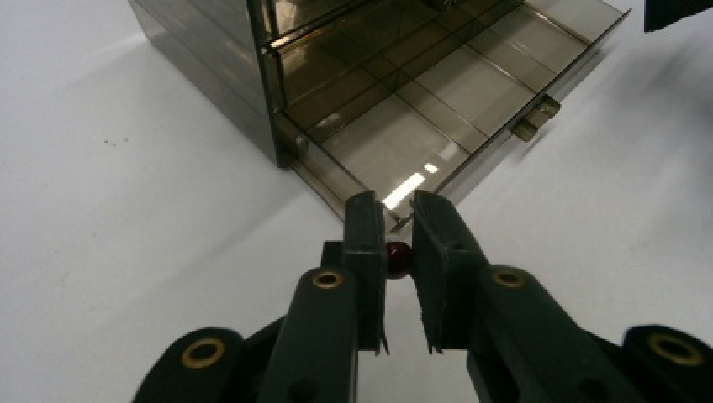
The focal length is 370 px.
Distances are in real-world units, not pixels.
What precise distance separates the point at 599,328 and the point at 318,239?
129mm

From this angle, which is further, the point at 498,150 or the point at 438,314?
the point at 498,150

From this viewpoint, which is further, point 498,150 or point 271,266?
point 498,150

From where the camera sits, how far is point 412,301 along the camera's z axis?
15.7cm

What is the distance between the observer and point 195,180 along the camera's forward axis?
0.179m

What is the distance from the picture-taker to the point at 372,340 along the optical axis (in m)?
0.077

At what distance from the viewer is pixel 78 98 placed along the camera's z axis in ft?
0.653

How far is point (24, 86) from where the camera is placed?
0.657ft

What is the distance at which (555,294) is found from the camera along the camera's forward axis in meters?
0.163

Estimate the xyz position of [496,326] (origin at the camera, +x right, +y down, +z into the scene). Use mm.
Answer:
(24, 21, 61)

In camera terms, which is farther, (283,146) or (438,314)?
(283,146)

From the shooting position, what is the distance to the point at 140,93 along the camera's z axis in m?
0.204

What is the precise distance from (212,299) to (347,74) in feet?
0.383

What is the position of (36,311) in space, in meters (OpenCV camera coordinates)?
(-0.128, 0.044, 0.144)

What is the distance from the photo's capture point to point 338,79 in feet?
0.554

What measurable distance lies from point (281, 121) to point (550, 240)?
13.9 centimetres

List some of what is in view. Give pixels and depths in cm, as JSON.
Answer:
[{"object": "small red bead", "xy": [397, 257], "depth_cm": 9.2}, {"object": "open drawer", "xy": [471, 93], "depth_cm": 22.3}]

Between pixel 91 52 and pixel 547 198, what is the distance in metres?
0.274
